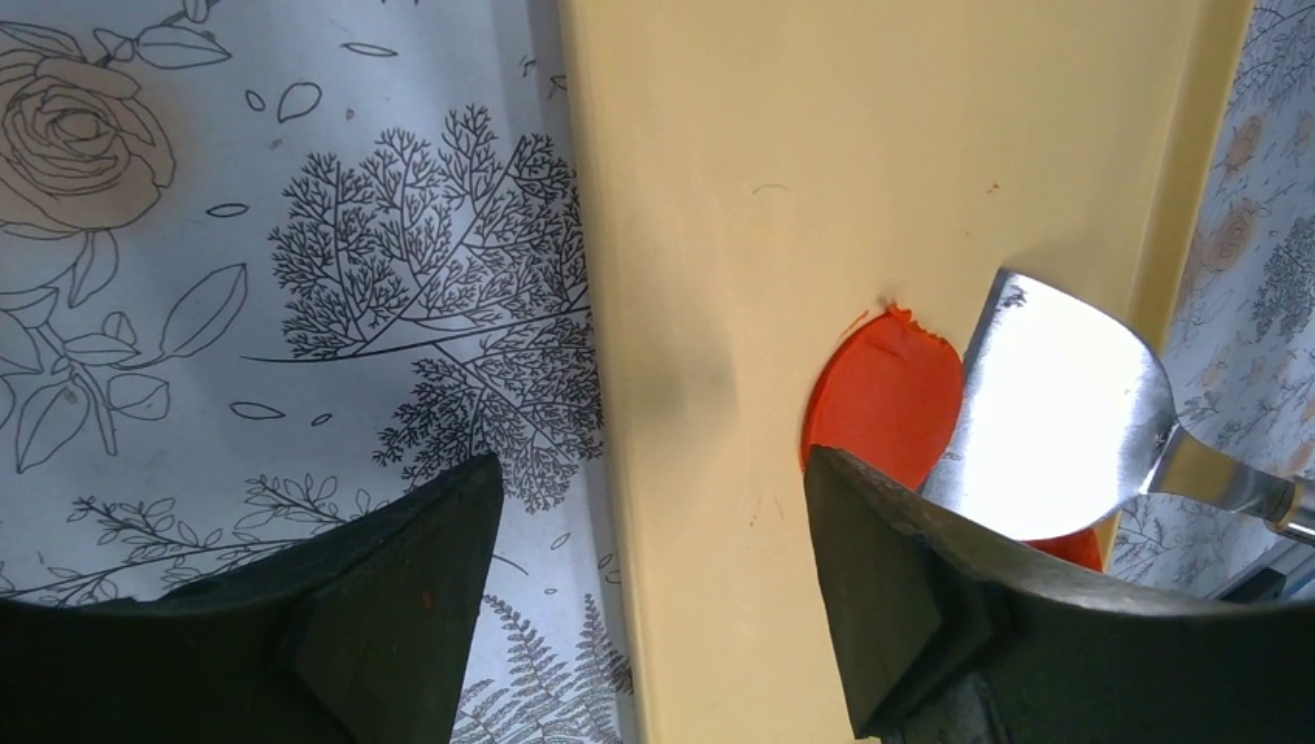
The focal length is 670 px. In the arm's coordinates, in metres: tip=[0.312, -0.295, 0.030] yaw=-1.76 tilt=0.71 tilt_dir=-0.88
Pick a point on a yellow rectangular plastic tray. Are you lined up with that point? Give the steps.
Yellow rectangular plastic tray: pixel (847, 151)
Where the gripper would land, going straight down: (620, 436)
Error right in the image ≈ 0.063 m
Error up in the image ≈ 0.066 m
Image right, in the arm's axes = (cos(yaw), sin(yaw)) = (cos(-1.76), sin(-1.76)) = (-0.188, -0.982)
Image up, in the arm's axes = (-sin(yaw), cos(yaw)) = (0.982, -0.188)
Move = error right * image right + error up * image up = 0.063 * (-0.188, -0.982) + 0.066 * (0.982, -0.188) = (0.053, -0.074) m
Goal = tip + move = (0.312, -0.295) + (0.053, -0.074) = (0.365, -0.369) m
Length of the move = sqrt(0.053^2 + (-0.074)^2) = 0.091 m
Lined up (within 0.02 m)? 0.091 >= 0.02, so no
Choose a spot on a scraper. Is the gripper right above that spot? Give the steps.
Scraper: pixel (1070, 442)
Where the gripper would land, going straight down: (620, 436)
Error right in the image ≈ 0.147 m
Error up in the image ≈ -0.023 m
Image right, in the arm's axes = (cos(yaw), sin(yaw)) = (cos(-1.76), sin(-1.76)) = (-0.188, -0.982)
Image up, in the arm's axes = (-sin(yaw), cos(yaw)) = (0.982, -0.188)
Move = error right * image right + error up * image up = 0.147 * (-0.188, -0.982) + (-0.023) * (0.982, -0.188) = (-0.050, -0.140) m
Goal = tip + move = (0.312, -0.295) + (-0.050, -0.140) = (0.262, -0.435) m
Length of the move = sqrt((-0.050)^2 + (-0.140)^2) = 0.149 m
Lined up (within 0.02 m)? 0.149 >= 0.02, so no
